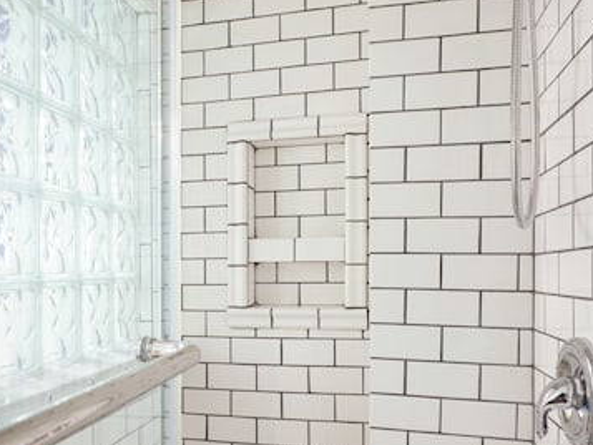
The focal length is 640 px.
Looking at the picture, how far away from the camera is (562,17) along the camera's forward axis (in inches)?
48.2

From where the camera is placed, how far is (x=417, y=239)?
156cm

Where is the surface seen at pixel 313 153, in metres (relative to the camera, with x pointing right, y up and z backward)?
(0.05, 0.24, -2.20)

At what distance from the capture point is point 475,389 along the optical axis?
4.98 ft

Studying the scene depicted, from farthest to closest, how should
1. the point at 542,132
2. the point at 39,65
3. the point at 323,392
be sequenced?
the point at 323,392 > the point at 542,132 > the point at 39,65

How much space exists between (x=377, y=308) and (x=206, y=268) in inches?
33.0

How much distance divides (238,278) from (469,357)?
885mm

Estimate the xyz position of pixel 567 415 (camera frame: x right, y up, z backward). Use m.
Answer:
(0.45, -0.32, -1.11)

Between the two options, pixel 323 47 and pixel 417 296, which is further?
pixel 323 47

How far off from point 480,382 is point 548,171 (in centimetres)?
51

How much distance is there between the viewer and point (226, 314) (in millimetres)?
2209

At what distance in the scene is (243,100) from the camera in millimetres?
2209

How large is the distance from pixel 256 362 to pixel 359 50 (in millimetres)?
1098

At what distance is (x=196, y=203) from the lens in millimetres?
2247

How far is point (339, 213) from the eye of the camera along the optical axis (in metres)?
2.17

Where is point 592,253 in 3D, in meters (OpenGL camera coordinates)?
(0.46, -0.05, -1.04)

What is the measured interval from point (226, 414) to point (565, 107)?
4.98ft

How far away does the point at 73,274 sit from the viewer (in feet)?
2.61

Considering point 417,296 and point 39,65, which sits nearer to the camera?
point 39,65

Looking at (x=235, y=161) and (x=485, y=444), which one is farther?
(x=235, y=161)

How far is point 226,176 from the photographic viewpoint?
2.22 meters

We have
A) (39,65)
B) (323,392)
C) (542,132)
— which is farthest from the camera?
(323,392)

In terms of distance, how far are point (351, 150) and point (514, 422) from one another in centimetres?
96
